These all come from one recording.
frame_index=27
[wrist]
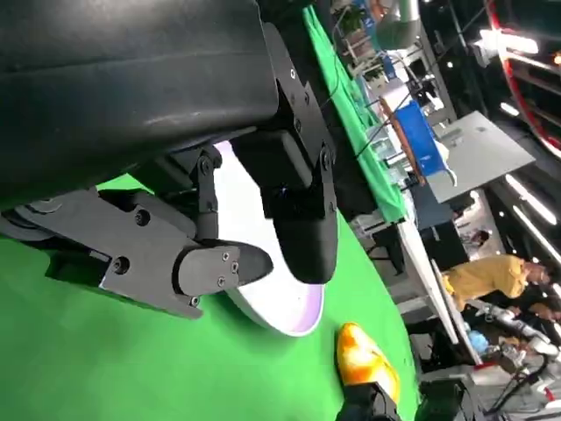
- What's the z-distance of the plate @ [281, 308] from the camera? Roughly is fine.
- 0.3 m
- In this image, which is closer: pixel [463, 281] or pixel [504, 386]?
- pixel [504, 386]
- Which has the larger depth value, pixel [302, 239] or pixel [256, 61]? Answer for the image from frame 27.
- pixel [302, 239]
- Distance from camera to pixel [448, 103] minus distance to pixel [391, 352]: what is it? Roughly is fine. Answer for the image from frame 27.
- 5.3 m
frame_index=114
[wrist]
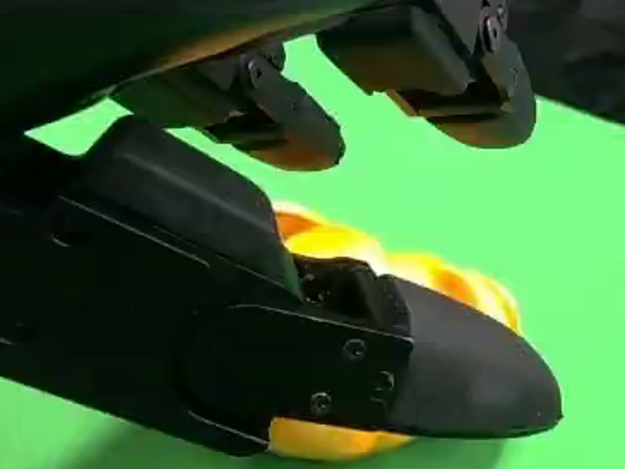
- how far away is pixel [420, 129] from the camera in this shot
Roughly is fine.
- 0.5 m
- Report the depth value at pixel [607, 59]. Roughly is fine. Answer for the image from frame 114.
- 0.8 m
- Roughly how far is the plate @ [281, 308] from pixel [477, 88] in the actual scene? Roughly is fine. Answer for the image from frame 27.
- 6.6 m
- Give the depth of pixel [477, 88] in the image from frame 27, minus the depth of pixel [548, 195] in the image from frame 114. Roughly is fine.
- 5.3 m
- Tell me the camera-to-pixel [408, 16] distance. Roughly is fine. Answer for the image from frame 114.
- 0.1 m
